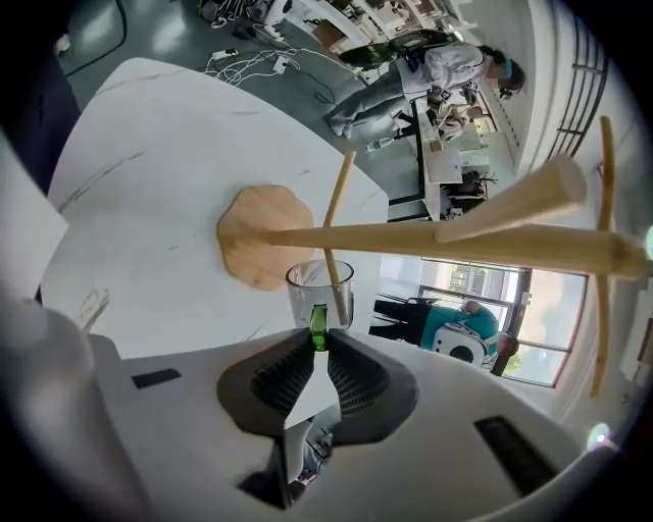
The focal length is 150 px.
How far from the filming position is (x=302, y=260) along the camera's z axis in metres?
0.263

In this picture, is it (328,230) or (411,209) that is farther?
(411,209)

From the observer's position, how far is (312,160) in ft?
0.886

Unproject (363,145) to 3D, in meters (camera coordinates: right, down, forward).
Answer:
(0.482, -1.333, 1.597)

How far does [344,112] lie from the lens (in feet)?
4.018

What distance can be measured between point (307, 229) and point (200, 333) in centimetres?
21.1

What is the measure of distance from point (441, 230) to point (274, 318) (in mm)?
262

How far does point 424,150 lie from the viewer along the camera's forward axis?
2.997ft

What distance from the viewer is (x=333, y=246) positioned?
13.4cm

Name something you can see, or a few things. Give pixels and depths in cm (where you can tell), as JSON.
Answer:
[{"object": "clear glass cup", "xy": [318, 290]}, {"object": "tree", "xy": [449, 242], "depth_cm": 6.7}]

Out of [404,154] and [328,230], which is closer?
[328,230]

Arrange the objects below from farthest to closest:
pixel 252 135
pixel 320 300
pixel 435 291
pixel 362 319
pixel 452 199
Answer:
pixel 435 291, pixel 452 199, pixel 362 319, pixel 252 135, pixel 320 300

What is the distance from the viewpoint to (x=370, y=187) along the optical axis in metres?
0.407

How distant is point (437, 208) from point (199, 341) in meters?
1.697

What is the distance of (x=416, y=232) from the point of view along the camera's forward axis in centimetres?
8.0

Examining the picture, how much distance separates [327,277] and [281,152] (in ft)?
0.737

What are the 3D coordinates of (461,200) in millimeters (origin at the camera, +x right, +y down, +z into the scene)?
(3045, -1225, 2625)

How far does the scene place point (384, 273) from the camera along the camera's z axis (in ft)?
7.683
